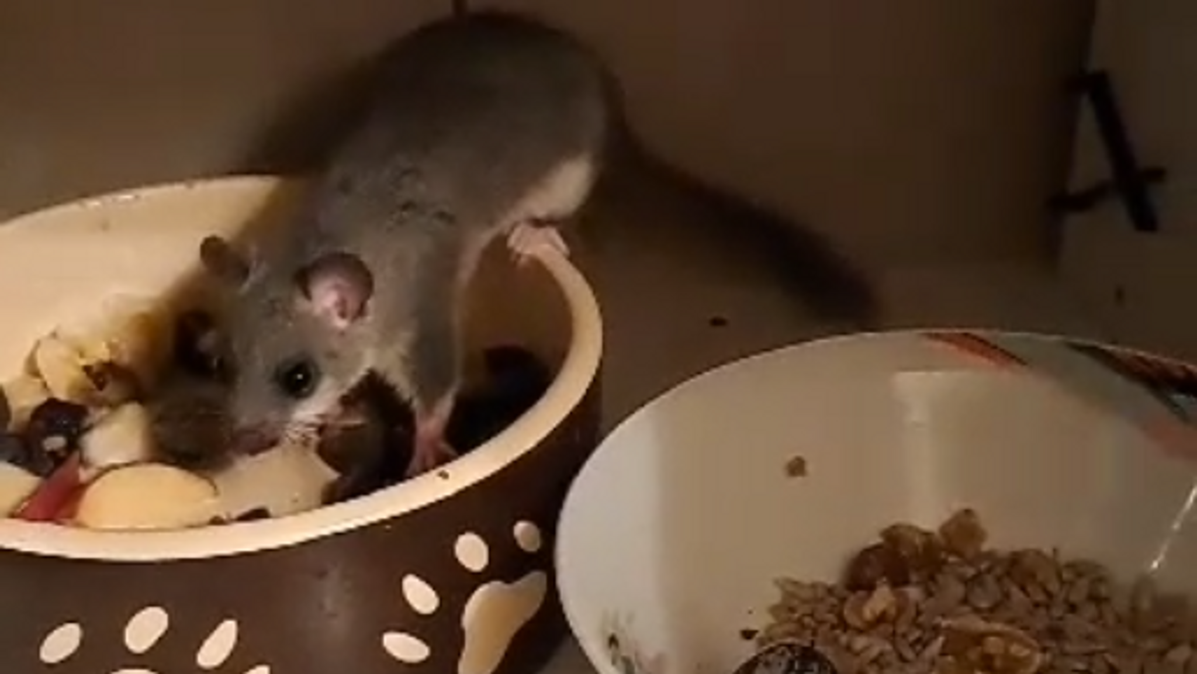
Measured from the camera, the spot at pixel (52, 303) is 102.0cm away.
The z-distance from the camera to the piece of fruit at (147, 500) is 94.7cm.
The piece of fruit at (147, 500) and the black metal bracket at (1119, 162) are 32.1cm apart.
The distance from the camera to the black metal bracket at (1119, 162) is 104.0cm.
